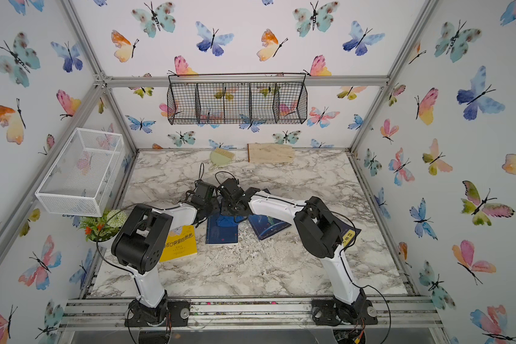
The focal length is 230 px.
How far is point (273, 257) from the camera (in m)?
0.877
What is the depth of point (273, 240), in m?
0.917
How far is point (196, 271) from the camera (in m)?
0.844
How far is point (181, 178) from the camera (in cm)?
111.3
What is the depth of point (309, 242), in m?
0.560
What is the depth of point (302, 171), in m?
1.144
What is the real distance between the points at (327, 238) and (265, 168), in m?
0.635
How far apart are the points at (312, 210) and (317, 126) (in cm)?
68.5
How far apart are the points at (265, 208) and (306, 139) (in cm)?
72.0
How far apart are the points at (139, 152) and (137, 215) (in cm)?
79.4
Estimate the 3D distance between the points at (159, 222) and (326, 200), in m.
0.790
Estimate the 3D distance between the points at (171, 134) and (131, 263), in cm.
81.6
